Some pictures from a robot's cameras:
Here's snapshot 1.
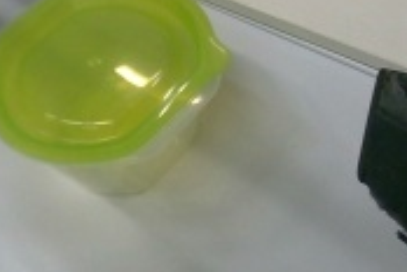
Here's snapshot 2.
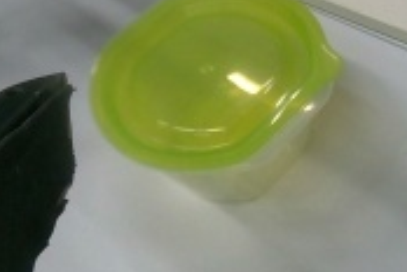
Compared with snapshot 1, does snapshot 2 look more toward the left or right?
left
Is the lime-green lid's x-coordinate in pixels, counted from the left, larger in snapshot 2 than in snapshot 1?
yes
